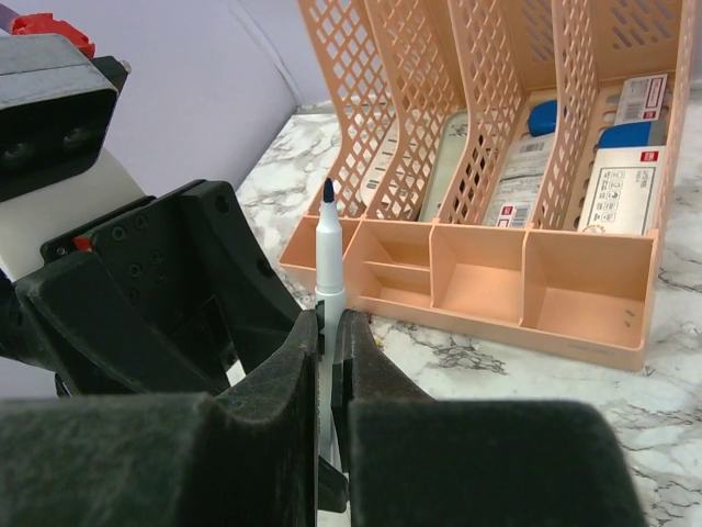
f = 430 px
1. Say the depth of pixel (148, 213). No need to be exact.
16 cm
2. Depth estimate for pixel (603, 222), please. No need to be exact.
35 cm
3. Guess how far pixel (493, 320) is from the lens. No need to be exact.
36 cm
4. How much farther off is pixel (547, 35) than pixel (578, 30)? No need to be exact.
7 cm
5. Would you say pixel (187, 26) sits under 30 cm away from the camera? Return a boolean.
false
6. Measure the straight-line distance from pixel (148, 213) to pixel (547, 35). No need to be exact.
45 cm
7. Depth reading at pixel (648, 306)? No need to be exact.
28 cm
